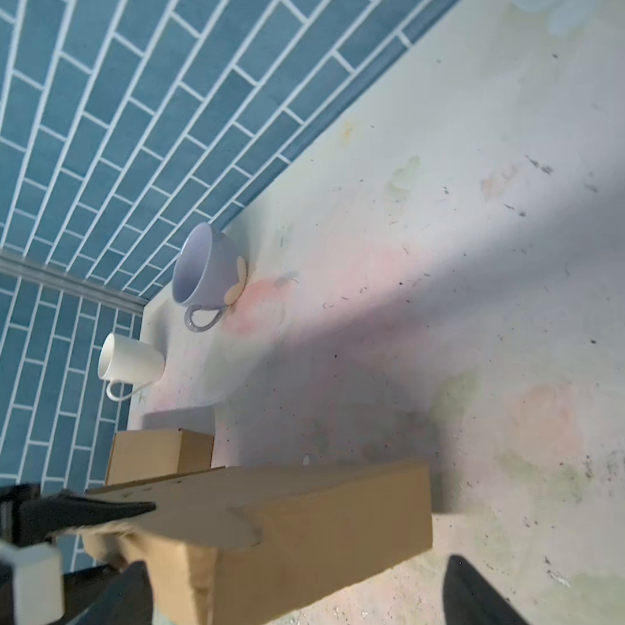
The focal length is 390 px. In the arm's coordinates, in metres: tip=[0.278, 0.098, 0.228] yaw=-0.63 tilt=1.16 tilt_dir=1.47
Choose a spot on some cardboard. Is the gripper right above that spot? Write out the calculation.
Cardboard: at (255, 539)
Going straight down, the gripper lands at: (576, 563)
Offset right in the image ≈ -0.077 m
Offset up in the image ≈ 0.011 m
Image right, in the arm's axes = (cos(yaw), sin(yaw)) = (cos(-0.63), sin(-0.63)) = (0.808, -0.589)
Image up, in the arm's axes = (-sin(yaw), cos(yaw)) = (0.589, 0.808)
Move = offset right · image right + offset up · image up = -0.077 · (0.808, -0.589) + 0.011 · (0.589, 0.808) = (-0.056, 0.054) m
New position = tip + move = (0.278, 0.098) + (-0.056, 0.054) = (0.222, 0.152) m
Distance to move = √((-0.056)² + 0.054²) = 0.078 m
Lined up (within 0.02 m)? 0.078 ≥ 0.02, so no
